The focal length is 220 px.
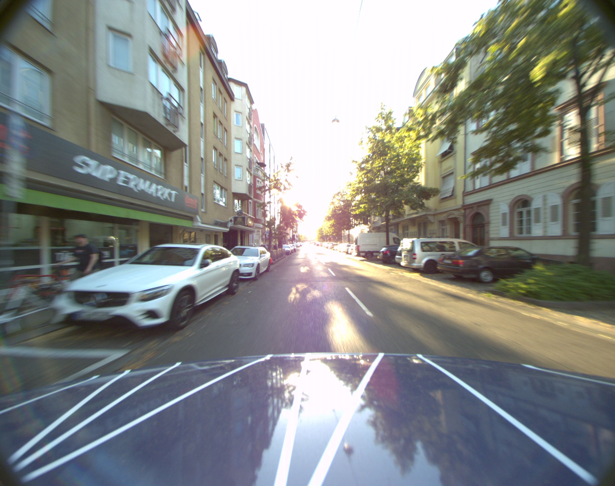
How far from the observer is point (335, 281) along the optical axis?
943cm

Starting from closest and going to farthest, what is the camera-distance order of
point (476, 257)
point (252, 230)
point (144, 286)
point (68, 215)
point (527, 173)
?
1. point (144, 286)
2. point (68, 215)
3. point (476, 257)
4. point (527, 173)
5. point (252, 230)

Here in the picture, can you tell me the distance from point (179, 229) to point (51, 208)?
7.11 m

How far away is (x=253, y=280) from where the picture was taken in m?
9.50

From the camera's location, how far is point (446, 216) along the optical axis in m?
18.4

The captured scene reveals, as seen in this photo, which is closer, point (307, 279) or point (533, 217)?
point (307, 279)

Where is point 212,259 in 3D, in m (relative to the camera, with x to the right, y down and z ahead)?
(-2.59, 0.37, 5.81)

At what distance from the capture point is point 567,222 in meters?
10.3

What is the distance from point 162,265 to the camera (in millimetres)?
5813

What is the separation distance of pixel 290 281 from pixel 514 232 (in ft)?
45.2

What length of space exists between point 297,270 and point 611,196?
47.0 ft

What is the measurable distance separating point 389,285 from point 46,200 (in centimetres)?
1073

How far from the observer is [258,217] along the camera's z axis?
1245 inches

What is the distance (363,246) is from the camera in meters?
21.3

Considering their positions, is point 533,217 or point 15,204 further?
point 533,217

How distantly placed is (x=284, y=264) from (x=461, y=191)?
50.6 feet

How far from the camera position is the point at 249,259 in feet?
32.9

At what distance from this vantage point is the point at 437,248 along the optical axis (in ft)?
35.9

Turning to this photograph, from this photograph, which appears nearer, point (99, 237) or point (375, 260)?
point (99, 237)

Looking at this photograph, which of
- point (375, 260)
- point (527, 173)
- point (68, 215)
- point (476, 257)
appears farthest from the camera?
point (375, 260)

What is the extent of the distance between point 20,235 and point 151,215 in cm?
649

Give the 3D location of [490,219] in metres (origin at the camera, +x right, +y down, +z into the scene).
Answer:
(12.15, -1.70, 14.44)

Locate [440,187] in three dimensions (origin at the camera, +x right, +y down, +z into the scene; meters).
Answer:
(12.22, -5.40, 20.12)
